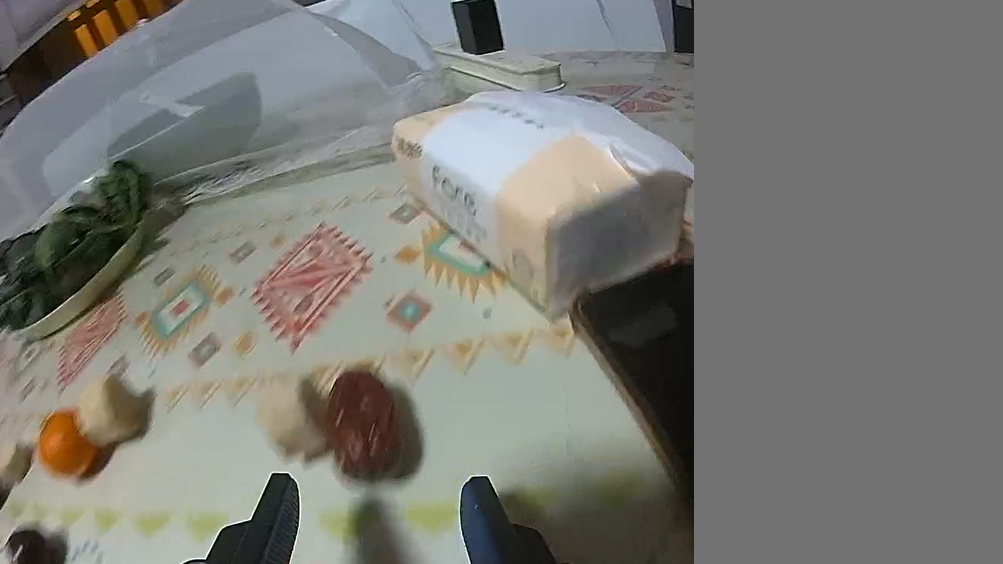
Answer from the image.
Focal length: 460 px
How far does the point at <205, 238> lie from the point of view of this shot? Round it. 35 cm.
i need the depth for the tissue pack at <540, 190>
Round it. 16 cm.
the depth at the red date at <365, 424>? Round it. 14 cm.
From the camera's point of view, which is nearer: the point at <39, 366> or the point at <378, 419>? The point at <378, 419>.
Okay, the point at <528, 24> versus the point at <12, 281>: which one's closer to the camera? The point at <12, 281>.
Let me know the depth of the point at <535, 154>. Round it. 17 cm.
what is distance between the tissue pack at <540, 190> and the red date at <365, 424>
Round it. 11 cm.
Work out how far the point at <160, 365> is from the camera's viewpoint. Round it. 25 cm.
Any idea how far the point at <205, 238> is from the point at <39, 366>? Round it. 17 cm.
